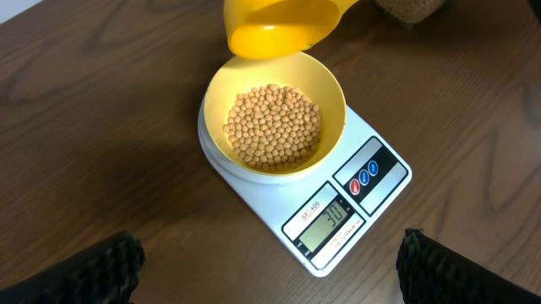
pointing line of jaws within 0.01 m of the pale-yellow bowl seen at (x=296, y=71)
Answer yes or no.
no

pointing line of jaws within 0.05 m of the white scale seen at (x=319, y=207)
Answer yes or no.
no

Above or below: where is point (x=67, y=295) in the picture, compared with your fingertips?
In the picture, point (x=67, y=295) is below the fingertips.

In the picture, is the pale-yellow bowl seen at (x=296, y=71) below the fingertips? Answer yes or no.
No.

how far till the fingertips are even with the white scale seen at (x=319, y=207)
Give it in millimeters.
147 mm more.

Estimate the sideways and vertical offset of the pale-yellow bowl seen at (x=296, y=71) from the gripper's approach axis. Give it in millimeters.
The gripper should go 23 mm to the right and 26 mm up.

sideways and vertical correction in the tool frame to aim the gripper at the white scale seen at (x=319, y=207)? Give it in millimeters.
The sideways and vertical offset from the gripper's axis to the white scale seen at (x=319, y=207) is 46 mm to the right and 94 mm down.

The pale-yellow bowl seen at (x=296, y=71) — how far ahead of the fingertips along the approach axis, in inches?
About 8.0 in along the axis.

